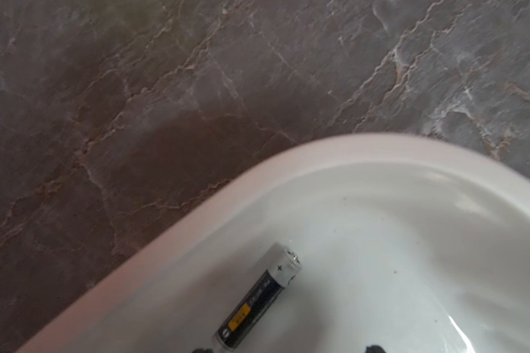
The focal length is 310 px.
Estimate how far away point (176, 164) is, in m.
0.130
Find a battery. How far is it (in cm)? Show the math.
Pixel: (276, 277)
Opposite edges: (222, 345), (294, 253)
Apparent size = sqrt((294 - 222)**2 + (345 - 253)**2) = 117 px
Actual size ~ 4.1 cm
Distance = focal length * actual size / apparent size = 310 * 4.1 / 117 = 10.9 cm
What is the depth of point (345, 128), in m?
0.126
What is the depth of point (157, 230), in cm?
12.9
